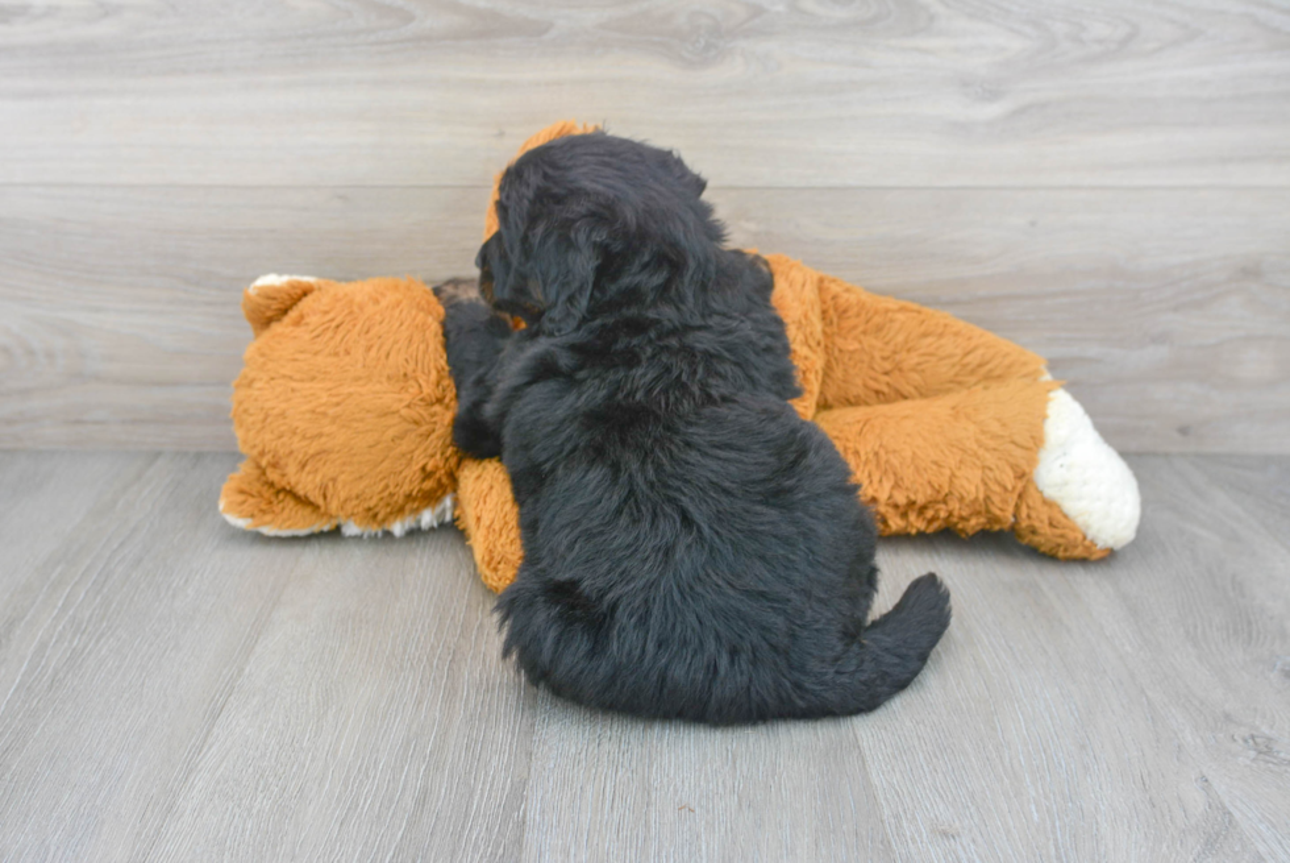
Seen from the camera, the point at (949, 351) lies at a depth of 74.4 cm.
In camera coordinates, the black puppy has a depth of 58.5 cm.
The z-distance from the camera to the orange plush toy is 75.2 cm.
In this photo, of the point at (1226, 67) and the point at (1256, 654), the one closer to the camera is the point at (1256, 654).
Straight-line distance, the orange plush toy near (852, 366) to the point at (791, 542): 20.6 cm.
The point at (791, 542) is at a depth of 57.6 cm.
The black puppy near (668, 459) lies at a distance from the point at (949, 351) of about 24.1 cm.
